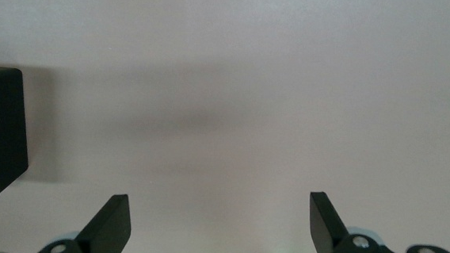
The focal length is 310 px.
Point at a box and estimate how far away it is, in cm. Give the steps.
Position in the image: (0, 133)
Edges: (6, 67), (6, 186)
Size in the image = 186 - 67 = 119 px
Physical size ≈ 23.2 cm
Distance from the camera = focal length × physical size / size in the image = 310 × 23.2 / 119 = 60.4 cm
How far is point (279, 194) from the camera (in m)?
0.658
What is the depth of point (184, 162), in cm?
64.9
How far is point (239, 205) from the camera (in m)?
0.666
